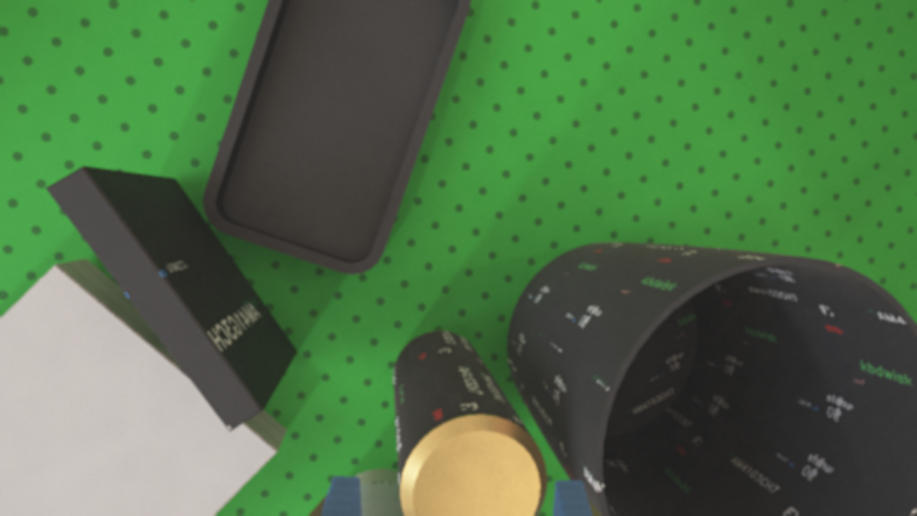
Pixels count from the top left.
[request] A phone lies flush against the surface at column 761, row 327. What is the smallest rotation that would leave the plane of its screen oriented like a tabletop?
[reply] 88°.
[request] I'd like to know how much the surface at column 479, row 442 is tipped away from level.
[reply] 0°.
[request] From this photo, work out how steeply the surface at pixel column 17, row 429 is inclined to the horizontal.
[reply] 0°.
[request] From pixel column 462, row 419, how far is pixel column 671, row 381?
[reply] 203 millimeters.
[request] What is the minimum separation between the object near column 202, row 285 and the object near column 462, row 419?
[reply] 56 millimeters.
